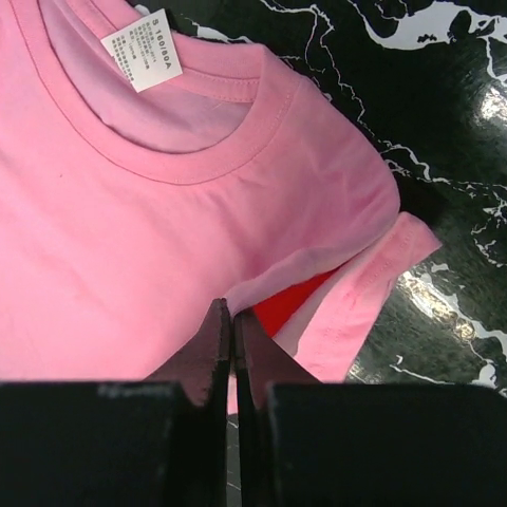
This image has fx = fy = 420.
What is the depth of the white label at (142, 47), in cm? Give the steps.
Physical size ≈ 3.1 cm
Edge pixels: (132, 24), (159, 83)
Apparent size = √((159 - 132)² + (83 - 24)²) = 65 px
Depth = focal length × physical size / apparent size = 420 × 3.1 / 65 = 20.0 cm
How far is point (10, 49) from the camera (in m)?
0.246
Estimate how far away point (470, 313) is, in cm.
20.3
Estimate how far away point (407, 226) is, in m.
0.173
